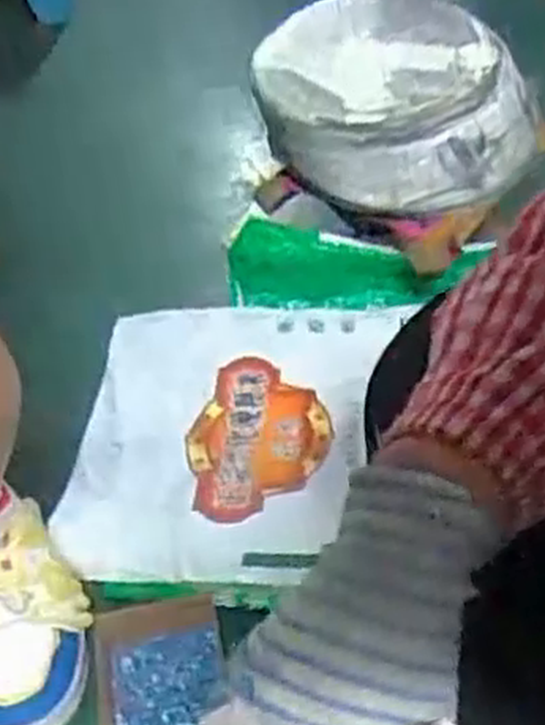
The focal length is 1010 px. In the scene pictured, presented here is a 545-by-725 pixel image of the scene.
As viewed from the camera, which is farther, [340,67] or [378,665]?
[340,67]

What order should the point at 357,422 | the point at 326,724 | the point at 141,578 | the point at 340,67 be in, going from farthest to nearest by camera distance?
the point at 340,67, the point at 357,422, the point at 141,578, the point at 326,724

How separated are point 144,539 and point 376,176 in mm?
436

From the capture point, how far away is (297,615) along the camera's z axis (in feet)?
1.059

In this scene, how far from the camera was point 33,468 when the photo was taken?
50.00 inches

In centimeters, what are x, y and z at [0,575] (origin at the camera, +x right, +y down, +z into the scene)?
(-21.6, 17.2, 84.4)

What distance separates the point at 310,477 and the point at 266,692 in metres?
0.664

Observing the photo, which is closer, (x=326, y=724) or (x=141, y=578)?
(x=326, y=724)

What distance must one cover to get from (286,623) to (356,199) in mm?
812

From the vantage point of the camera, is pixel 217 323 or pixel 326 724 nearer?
pixel 326 724

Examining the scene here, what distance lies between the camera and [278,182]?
118.9cm

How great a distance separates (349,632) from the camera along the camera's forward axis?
308 millimetres

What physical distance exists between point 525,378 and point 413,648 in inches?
3.84

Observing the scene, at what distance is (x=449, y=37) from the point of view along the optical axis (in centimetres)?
116.1

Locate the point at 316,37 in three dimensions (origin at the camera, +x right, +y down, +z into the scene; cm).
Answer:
(5.1, -36.2, 114.7)

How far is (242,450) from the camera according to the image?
1.006 m

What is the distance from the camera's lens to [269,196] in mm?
1199

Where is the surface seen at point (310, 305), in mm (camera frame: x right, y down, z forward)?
(44, -63, 1138)

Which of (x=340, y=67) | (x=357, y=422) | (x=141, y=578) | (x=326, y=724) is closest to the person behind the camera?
(x=326, y=724)

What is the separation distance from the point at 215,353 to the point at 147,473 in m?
0.167

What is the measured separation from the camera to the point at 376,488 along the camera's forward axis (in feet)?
1.093

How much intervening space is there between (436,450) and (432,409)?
0.019 metres

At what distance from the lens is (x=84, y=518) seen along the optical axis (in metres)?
0.949
